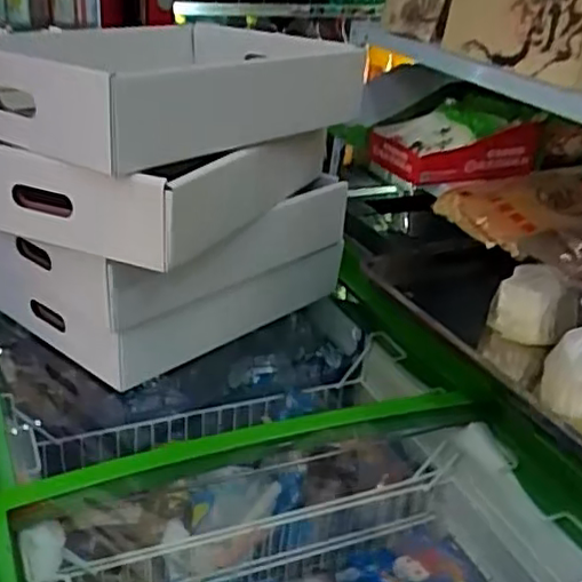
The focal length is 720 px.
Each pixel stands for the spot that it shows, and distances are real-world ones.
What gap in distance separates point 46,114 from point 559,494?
0.800 metres

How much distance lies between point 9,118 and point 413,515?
833mm

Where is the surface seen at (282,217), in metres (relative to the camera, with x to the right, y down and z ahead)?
(-0.013, -0.110, 1.098)

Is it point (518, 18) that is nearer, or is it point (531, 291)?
point (531, 291)

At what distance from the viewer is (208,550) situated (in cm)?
99.5

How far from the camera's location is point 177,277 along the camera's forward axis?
0.930m

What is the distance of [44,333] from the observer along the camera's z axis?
1060 mm

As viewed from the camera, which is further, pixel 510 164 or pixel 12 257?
pixel 510 164

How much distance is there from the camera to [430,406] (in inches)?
40.62

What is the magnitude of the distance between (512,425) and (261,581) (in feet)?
1.427

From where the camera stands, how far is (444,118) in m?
1.404

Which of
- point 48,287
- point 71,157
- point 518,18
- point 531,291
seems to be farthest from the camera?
point 518,18

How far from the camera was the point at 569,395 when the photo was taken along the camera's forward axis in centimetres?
91.7

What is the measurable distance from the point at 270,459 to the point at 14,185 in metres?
0.466

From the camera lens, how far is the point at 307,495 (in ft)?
3.908

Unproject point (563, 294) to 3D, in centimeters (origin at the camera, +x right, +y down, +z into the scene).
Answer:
(39.5, 0.6, 107.4)

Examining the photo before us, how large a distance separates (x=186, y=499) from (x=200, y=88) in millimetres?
628

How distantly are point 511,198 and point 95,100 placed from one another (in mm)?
715

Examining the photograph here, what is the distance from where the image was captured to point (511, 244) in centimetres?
111.3

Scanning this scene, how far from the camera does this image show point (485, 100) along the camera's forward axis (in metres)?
1.443

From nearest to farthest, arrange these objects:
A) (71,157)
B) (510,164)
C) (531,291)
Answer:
(71,157) → (531,291) → (510,164)

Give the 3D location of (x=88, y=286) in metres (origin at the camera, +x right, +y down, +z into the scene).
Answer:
(-0.257, -0.006, 0.901)

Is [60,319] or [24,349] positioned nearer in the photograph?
[60,319]
